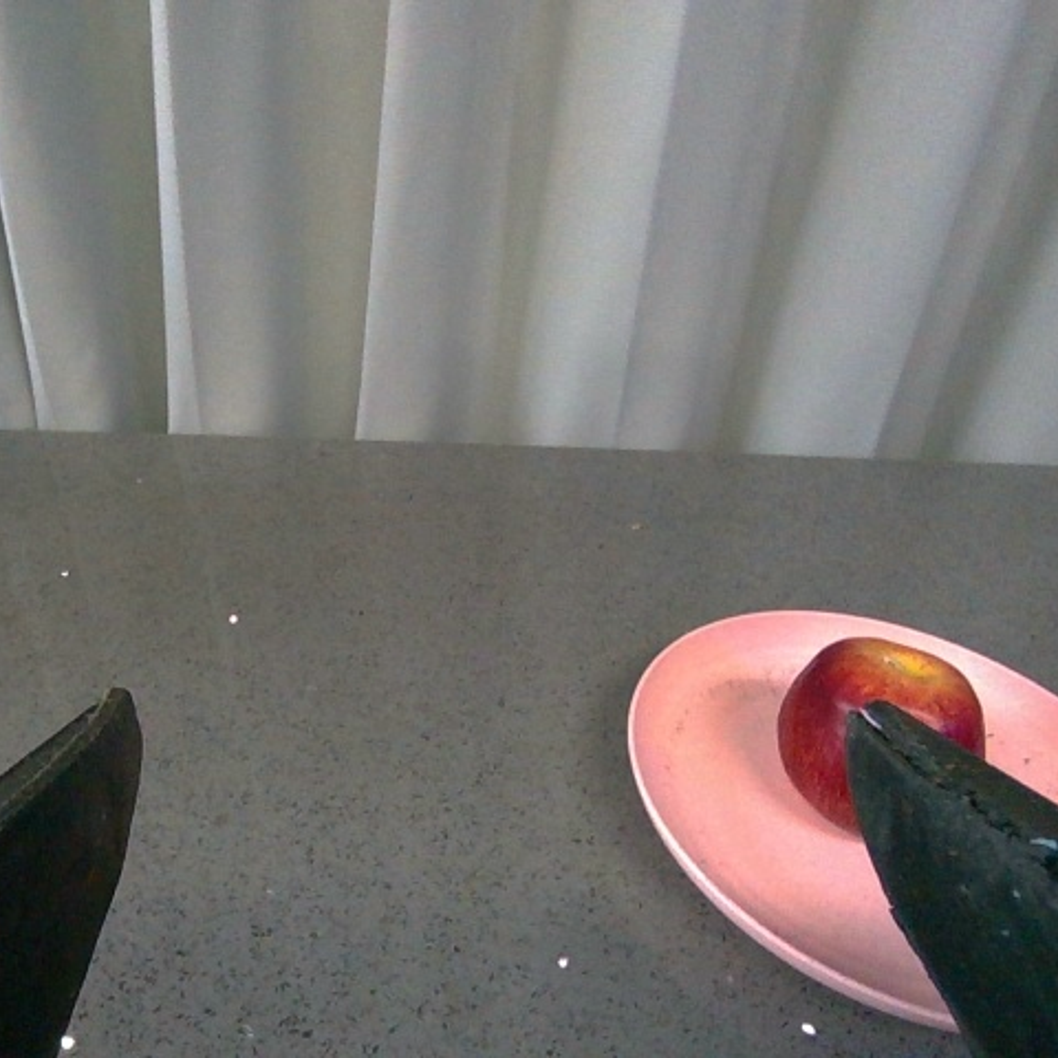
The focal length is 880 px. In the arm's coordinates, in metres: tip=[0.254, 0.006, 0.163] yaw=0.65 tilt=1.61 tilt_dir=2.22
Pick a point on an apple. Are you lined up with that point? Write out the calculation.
Apple: at (862, 671)
Where the gripper would land, going straight down: below the picture
Offset right in the picture ≈ 0.186 m
Offset up in the picture ≈ 0.213 m
Picture right, in the arm's axes = (cos(yaw), sin(yaw)) = (cos(0.65), sin(0.65)) = (0.796, 0.605)
Picture up, in the arm's axes = (-sin(yaw), cos(yaw)) = (-0.605, 0.796)
Move = offset right × picture right + offset up × picture up = 0.186 × (0.796, 0.605) + 0.213 × (-0.605, 0.796) = (0.019, 0.282) m
Goal = tip + move = (0.254, 0.006) + (0.019, 0.282) = (0.273, 0.288) m
Distance to move = √(0.019² + 0.282²) = 0.283 m
Lined up (within 0.02 m)? 0.283 ≥ 0.02, so no
